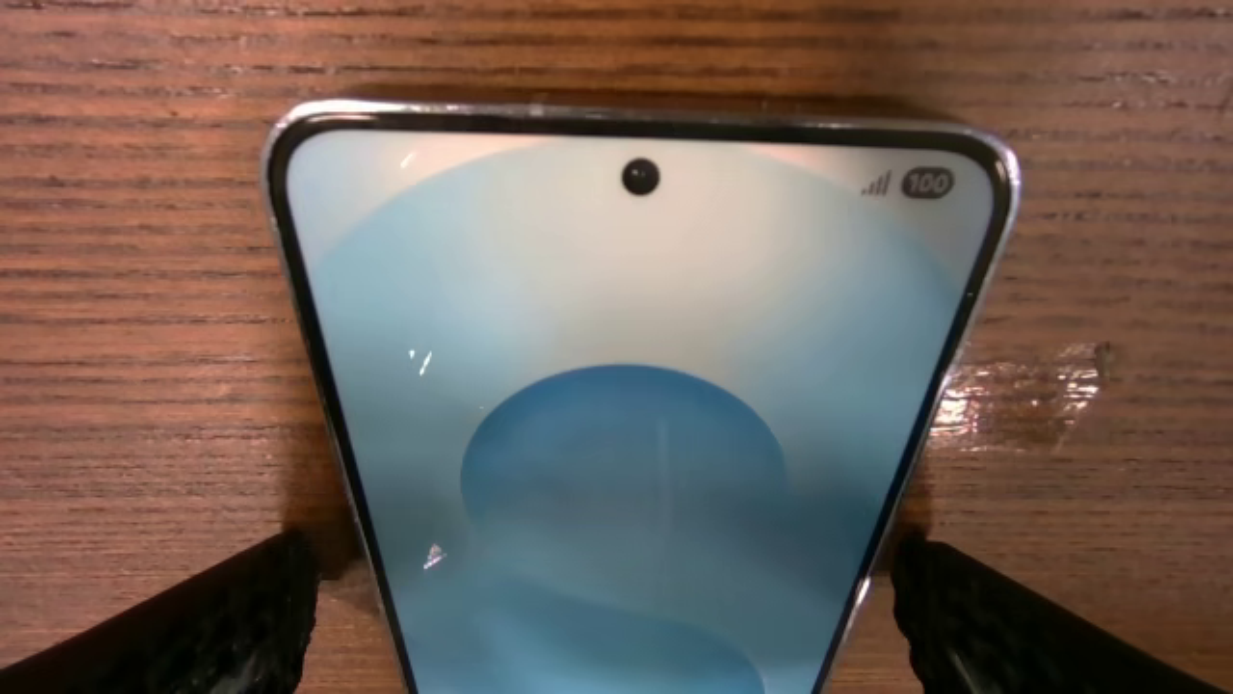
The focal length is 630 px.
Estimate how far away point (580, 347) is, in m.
0.069
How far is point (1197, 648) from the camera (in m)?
0.117
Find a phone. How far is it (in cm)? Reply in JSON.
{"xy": [636, 301], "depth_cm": 6.6}
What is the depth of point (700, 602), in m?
0.094
